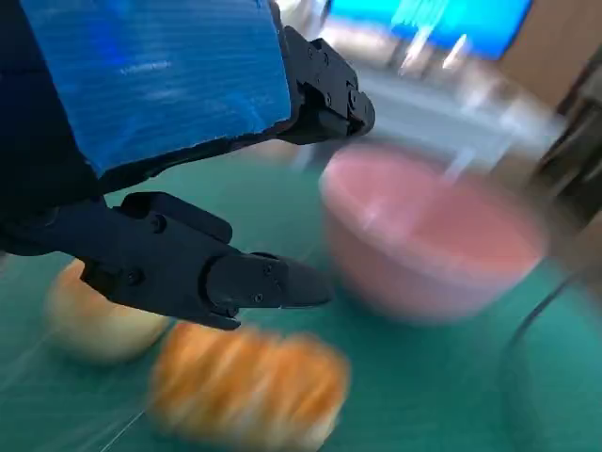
<question>How far is the bowl at pixel (428, 240) from where the picture was taken, in inches? Roughly is fine.</question>
<answer>16 inches</answer>
<question>Distance of the bread at pixel (249, 386) from the lens, in inches? Roughly is fine.</question>
<answer>7 inches</answer>
<question>camera-to-pixel (550, 300) minus camera-to-pixel (368, 268), in inches? Roughly is fine.</question>
<answer>6 inches</answer>
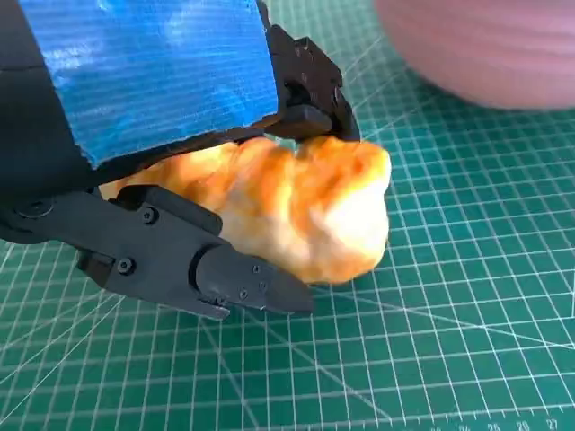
<question>How far is pixel (518, 282) from where the picture was taken, in inches? Roughly is fine.</question>
<answer>6 inches</answer>
<question>Distance of pixel (29, 391) from the lens, in inches? Roughly is fine.</question>
<answer>6 inches</answer>
<question>camera-to-pixel (375, 86) minus camera-to-pixel (336, 382), in inches? Roughly is fine.</question>
<answer>4 inches</answer>
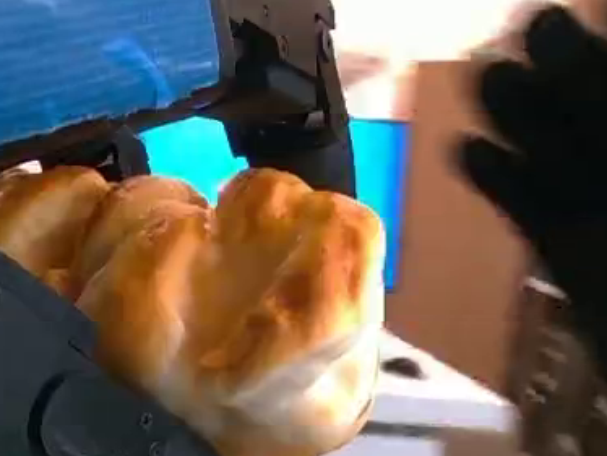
<question>How far is pixel (479, 414) from where the picture was taken, in inches? Roughly is fine.</question>
<answer>44 inches</answer>
<question>Distance of pixel (474, 18) from the lens, in inches? Roughly is fine.</question>
<answer>164 inches</answer>
